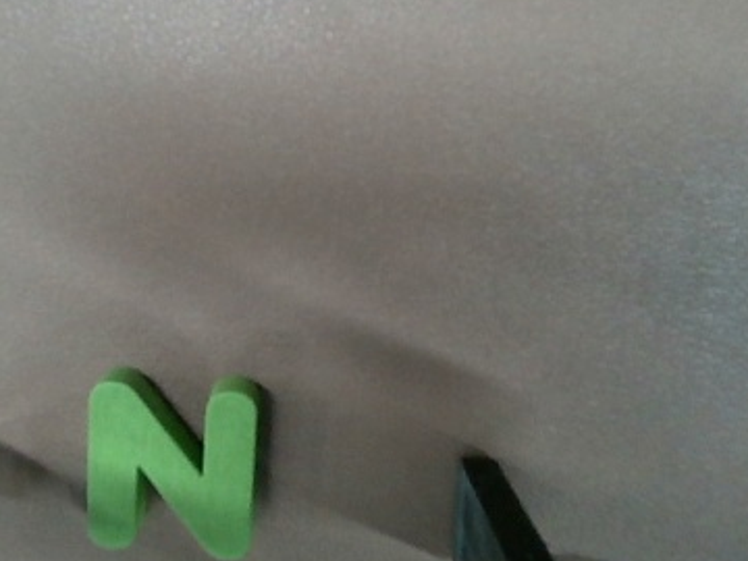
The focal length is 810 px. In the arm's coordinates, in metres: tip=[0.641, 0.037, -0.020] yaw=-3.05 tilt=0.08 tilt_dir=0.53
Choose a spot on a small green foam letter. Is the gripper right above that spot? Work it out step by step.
Small green foam letter: at (146, 449)
Spot straight below the gripper: (219, 498)
Error right in the picture ≈ -0.009 m
Error up in the picture ≈ 0.021 m
Picture right, in the arm's axes = (cos(yaw), sin(yaw)) = (cos(-3.05), sin(-3.05)) = (-0.996, -0.091)
Picture up, in the arm's axes = (-sin(yaw), cos(yaw)) = (0.091, -0.996)
Move = error right × picture right + error up × picture up = -0.009 × (-0.996, -0.091) + 0.021 × (0.091, -0.996) = (0.011, -0.020) m
Goal = tip + move = (0.641, 0.037) + (0.011, -0.020) = (0.652, 0.017) m
Distance to move = √(0.011² + (-0.020)²) = 0.023 m
Lined up (within 0.02 m)? 0.023 ≥ 0.02, so no
